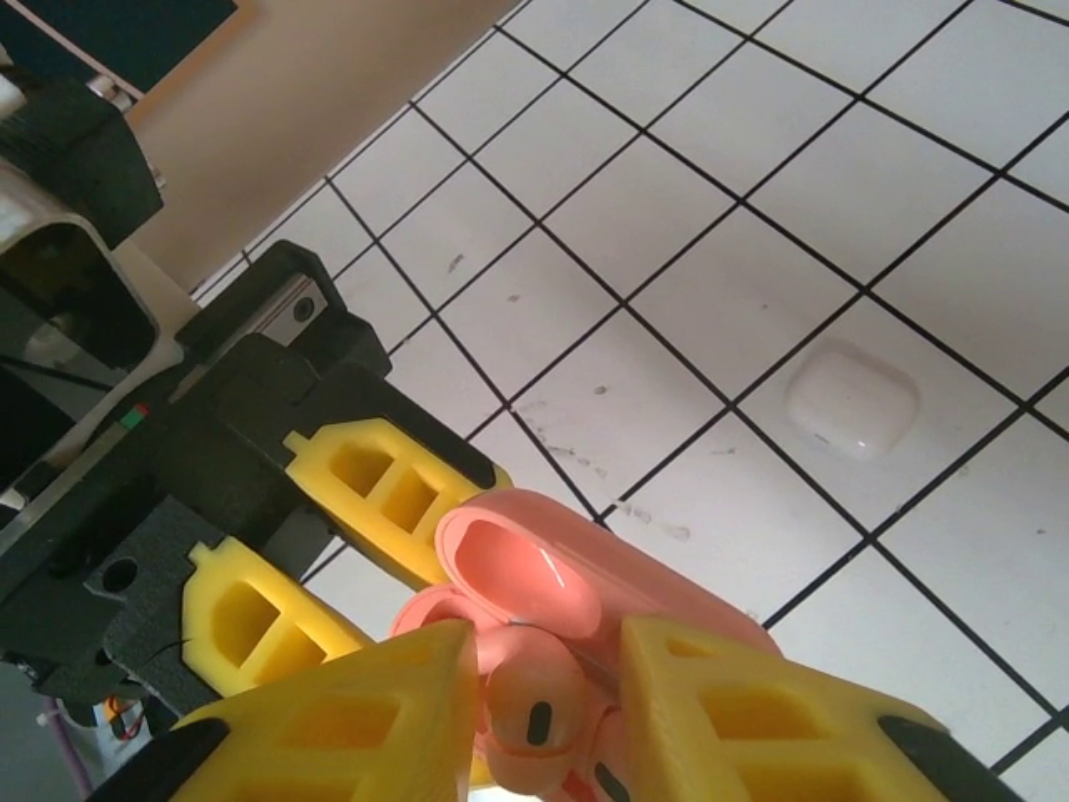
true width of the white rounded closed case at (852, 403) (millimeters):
62
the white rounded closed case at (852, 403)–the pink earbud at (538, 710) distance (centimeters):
31.8
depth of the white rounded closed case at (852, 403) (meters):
0.353
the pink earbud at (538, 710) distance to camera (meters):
0.087
